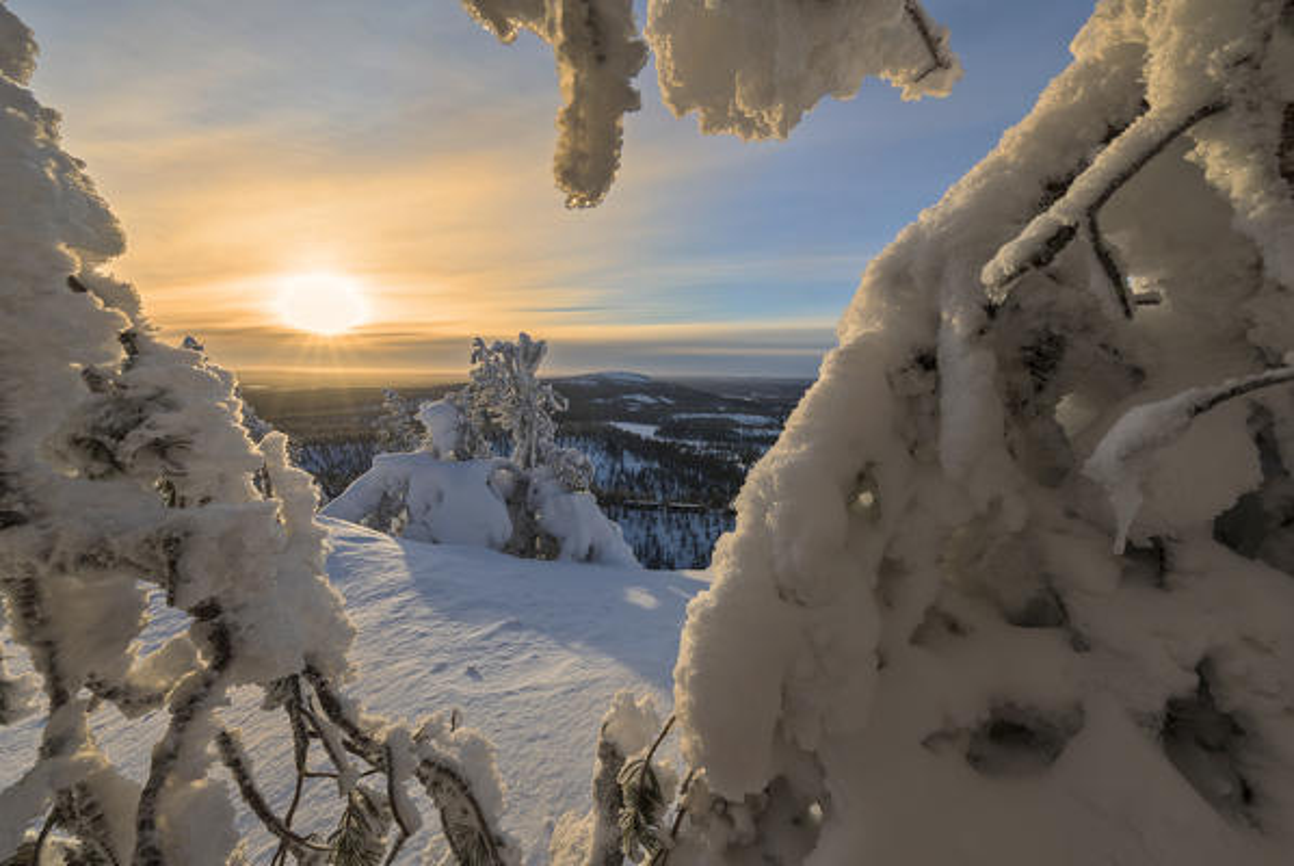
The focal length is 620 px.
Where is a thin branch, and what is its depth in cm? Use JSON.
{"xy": [1091, 211], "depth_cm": 92.0}
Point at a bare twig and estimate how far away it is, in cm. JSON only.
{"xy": [256, 795], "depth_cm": 106.2}
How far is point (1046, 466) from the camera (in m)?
1.038
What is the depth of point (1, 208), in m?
0.965
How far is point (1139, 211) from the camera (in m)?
1.014
